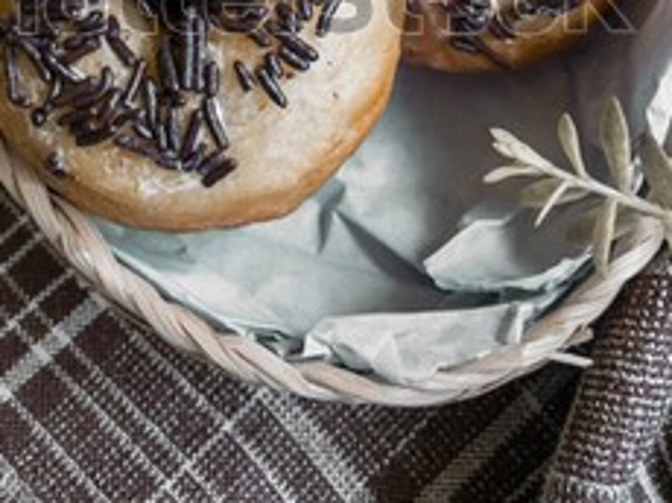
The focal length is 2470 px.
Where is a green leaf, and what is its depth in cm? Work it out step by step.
Position in the image: (615, 141)
Endpoints: (609, 97), (623, 191)
Size in the image = √((623 - 609)² + (191 - 97)²) = 95 px
Actual size ≈ 1.7 cm
Depth = focal length × actual size / size in the image = 2470 × 1.7 / 95 = 44.2 cm
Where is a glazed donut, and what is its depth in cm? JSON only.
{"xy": [182, 1], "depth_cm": 47.3}
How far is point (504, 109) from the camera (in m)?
0.506
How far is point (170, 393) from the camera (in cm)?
50.5
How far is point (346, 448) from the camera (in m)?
0.502
